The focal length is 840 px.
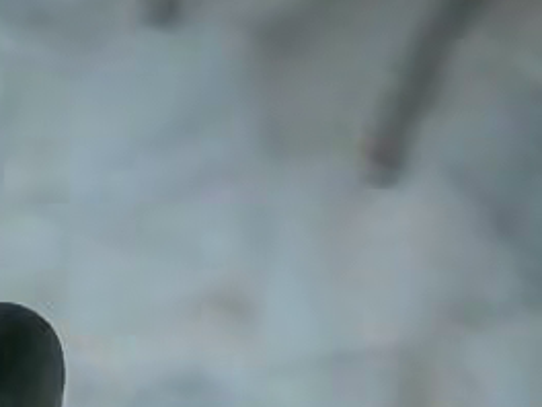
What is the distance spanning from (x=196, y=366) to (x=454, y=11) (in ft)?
1.737

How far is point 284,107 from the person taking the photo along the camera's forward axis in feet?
3.507

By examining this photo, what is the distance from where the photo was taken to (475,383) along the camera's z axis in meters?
0.801

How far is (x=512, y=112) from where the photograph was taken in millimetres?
937

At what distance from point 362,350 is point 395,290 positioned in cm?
7.3

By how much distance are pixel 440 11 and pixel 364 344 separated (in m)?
0.443

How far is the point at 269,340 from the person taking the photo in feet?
2.929

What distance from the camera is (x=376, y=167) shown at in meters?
0.961

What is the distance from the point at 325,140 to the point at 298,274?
0.179 m

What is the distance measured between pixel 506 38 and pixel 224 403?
1.734ft

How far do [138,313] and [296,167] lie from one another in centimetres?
25.4

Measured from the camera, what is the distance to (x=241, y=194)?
3.338ft

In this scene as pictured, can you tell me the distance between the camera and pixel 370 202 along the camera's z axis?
3.080 feet

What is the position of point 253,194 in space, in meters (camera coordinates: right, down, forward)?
(-0.021, -0.010, 1.010)

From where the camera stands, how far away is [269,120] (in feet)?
3.502

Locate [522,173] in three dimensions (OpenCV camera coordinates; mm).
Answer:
(267, -31, 894)

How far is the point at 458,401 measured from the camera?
798 mm

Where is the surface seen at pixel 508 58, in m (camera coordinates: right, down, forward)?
(0.271, -0.164, 0.977)
